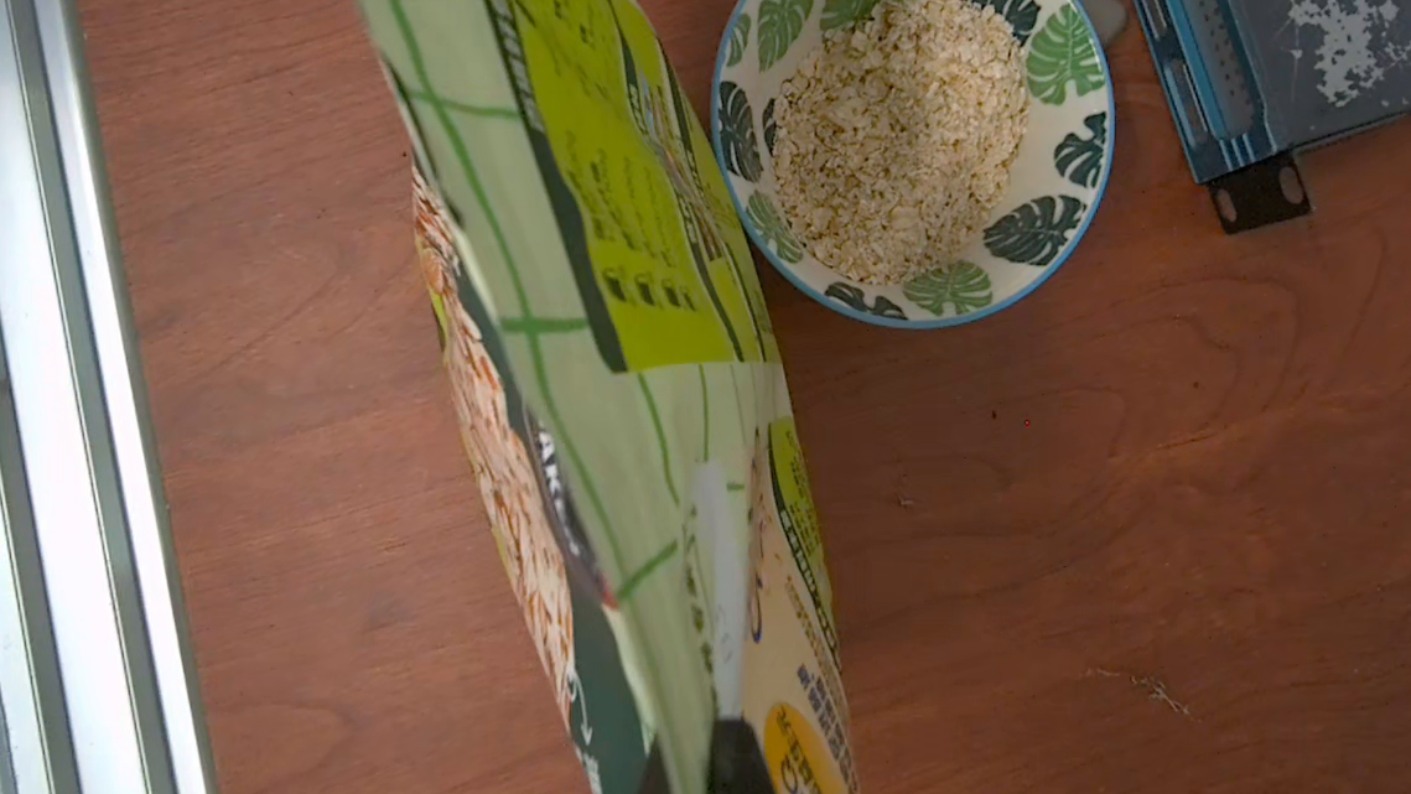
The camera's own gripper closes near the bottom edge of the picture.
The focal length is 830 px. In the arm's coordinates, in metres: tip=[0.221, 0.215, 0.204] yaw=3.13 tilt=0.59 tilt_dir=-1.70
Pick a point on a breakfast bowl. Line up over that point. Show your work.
Breakfast bowl: at (1065, 56)
Where the gripper would land: (719, 777)
Gap right in the picture ≈ 0.123 m
Gap up in the picture ≈ 0.145 m
Picture right, in the arm's axes = (cos(yaw), sin(yaw)) = (cos(3.13), sin(3.13)) = (-1.000, 0.012)
Picture up, in the arm's axes = (-sin(yaw), cos(yaw)) = (-0.012, -1.000)
Move = gap right × picture right + gap up × picture up = 0.123 × (-1.000, 0.012) + 0.145 × (-0.012, -1.000) = (-0.125, -0.144) m
Target = tip + move = (0.221, 0.215) + (-0.125, -0.144) = (0.096, 0.071) m
Length of the move = √((-0.125)² + (-0.144)²) = 0.191 m
Lined up before the move (within 0.02 m)? 0.191 ≥ 0.02, so no
